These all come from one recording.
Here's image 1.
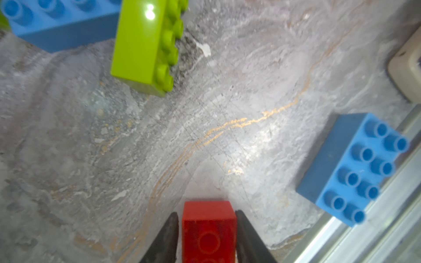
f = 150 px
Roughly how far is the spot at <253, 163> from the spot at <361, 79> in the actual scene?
about 9.9 cm
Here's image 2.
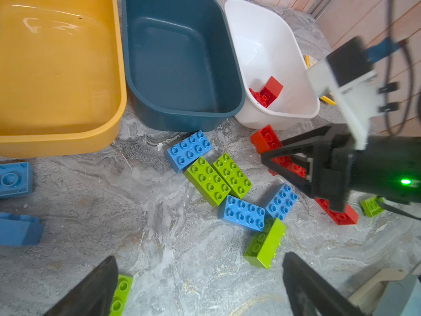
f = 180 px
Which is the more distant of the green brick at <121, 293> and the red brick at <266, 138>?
the red brick
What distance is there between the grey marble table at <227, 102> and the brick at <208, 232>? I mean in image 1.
about 7.6 cm
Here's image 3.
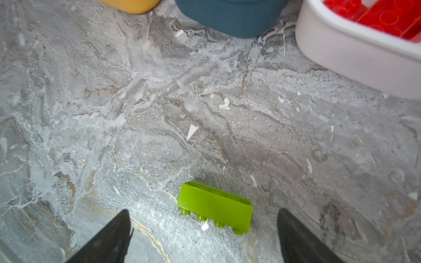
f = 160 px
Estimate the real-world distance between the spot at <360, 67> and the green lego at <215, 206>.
about 16.6 cm
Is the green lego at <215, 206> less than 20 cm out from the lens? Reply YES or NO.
YES
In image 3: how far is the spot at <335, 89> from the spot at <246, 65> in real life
about 9.6 cm
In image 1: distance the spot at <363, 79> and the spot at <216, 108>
about 11.2 cm
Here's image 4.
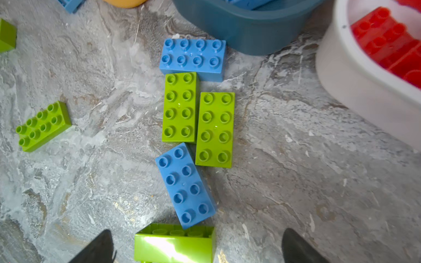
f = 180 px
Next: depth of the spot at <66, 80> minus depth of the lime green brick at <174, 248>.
about 8.0 cm
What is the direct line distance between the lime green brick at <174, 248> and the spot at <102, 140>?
about 13.5 cm
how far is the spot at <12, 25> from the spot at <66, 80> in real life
about 14.3 cm
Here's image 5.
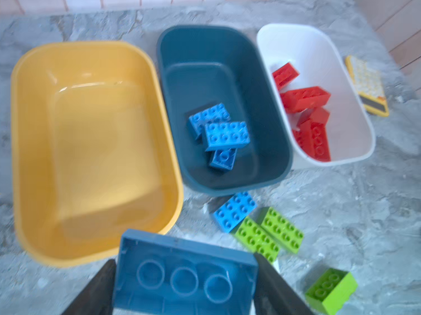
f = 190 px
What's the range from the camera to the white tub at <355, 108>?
about 35.9 cm
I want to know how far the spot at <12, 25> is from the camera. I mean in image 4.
about 25.0 cm
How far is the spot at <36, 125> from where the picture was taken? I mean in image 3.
about 23.1 cm
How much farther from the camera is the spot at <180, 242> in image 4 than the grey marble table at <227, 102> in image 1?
3.5 cm
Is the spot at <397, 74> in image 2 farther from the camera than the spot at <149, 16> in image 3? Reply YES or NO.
YES
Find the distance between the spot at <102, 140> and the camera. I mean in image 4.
about 19.8 cm
